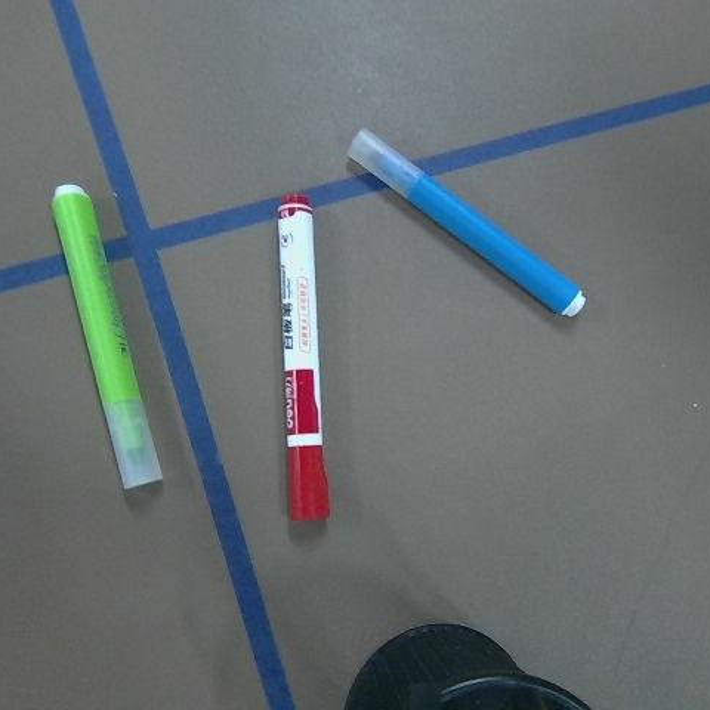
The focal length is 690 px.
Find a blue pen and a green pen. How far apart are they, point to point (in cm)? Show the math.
Blue pen: pixel (425, 193), depth ≈ 32.4 cm
Green pen: pixel (73, 207), depth ≈ 29.6 cm
Difference in the image plane ≈ 15.3 cm
Depth difference = 32.4 − 29.6 = 2.8 cm
Distance = √(difference in the image plane² + depth difference²) = √(15.3² + 2.8²) = 15.6 cm
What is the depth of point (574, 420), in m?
0.329
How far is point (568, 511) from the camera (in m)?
0.321
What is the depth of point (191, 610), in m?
0.287
